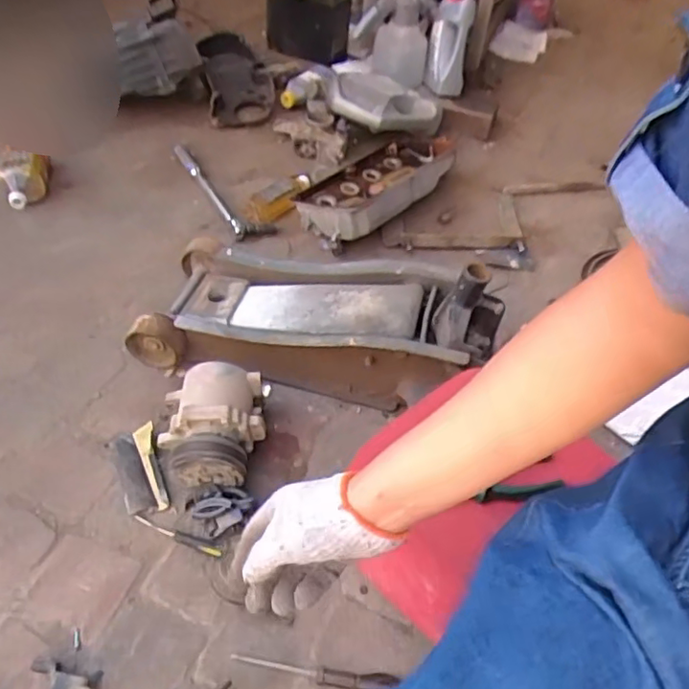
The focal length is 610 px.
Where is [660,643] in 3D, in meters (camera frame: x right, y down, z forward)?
(0.166, 0.157, 0.320)

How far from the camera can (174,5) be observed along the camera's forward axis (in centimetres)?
184.0

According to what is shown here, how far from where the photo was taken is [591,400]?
1.249 feet

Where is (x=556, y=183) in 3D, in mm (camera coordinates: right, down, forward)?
(504, -383, 1453)

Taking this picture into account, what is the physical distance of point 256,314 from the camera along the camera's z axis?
0.999 metres

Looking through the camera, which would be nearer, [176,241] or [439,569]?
[439,569]

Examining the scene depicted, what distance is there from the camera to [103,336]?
103.2 cm

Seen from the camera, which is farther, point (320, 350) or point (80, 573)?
point (320, 350)

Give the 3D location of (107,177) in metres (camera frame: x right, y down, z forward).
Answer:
(-0.537, -0.378, 1.387)

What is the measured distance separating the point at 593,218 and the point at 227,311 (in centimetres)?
86.2

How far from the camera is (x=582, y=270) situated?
1249 millimetres

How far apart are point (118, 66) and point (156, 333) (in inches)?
29.37

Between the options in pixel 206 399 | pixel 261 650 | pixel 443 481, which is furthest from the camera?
pixel 206 399

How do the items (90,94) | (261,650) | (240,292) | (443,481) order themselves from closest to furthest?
(443,481), (261,650), (240,292), (90,94)

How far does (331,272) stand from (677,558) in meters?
0.750

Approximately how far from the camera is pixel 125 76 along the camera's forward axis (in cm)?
138.4

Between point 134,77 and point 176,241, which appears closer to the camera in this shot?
point 176,241

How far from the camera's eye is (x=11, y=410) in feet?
3.088

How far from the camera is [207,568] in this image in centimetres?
78.9

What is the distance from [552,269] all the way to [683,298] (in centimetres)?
98.6

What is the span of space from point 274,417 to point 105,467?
0.831 feet

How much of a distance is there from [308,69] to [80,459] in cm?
118.2

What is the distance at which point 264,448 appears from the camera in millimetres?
904
